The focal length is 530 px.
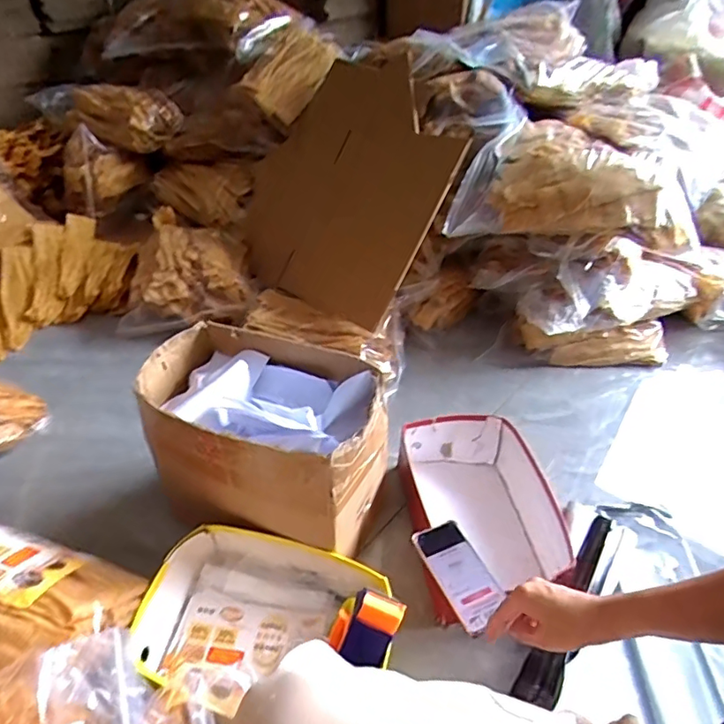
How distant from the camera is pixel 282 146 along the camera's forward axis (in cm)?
162.6

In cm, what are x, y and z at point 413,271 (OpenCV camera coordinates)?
(12.9, -22.7, 133.9)

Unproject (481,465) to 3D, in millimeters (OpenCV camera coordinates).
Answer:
(234, 203, 1044)

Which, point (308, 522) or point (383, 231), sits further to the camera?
point (383, 231)

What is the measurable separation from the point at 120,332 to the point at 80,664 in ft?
3.116

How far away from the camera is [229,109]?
172.7 centimetres

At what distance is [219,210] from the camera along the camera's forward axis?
1666 mm

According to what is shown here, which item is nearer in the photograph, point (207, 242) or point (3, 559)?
point (3, 559)

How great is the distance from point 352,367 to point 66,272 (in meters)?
1.014

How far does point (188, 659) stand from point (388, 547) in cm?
35.7

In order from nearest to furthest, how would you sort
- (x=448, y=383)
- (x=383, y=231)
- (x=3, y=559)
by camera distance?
1. (x=3, y=559)
2. (x=448, y=383)
3. (x=383, y=231)

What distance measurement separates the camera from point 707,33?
149.4cm

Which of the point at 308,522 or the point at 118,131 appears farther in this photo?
the point at 118,131

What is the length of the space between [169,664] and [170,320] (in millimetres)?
796

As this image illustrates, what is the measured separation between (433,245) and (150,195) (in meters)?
0.986

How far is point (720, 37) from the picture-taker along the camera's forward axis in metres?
1.507

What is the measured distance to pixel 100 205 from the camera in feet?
5.498

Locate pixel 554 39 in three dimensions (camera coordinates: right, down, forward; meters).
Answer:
(0.473, -0.794, 1.316)

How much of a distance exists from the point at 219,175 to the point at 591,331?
3.994 feet

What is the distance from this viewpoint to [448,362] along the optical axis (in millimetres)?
1297

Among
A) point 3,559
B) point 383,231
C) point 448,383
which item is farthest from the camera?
point 383,231

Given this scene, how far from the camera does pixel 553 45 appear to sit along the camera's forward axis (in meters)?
1.341

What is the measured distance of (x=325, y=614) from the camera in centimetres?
78.3
